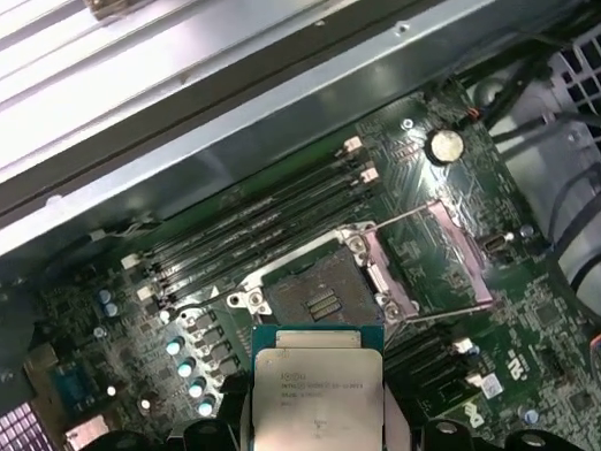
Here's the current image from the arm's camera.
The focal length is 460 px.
- distance from camera to the point at (248, 410)?
- I'd estimate 13.9 cm.
- Is the cpu at pixel (318, 399) in excess of 22 cm from the lens?
- No.
- Compute the norm of the vector from the point at (275, 306) to the socket at pixel (321, 289).
- They're about 3.0 cm apart.
- camera to the socket at pixel (321, 289) distance pls
- Estimated at 28.2 cm.
- how far away is the point at (381, 303) from the cpu at pixel (318, 399)
- Somewhere around 14.3 cm.
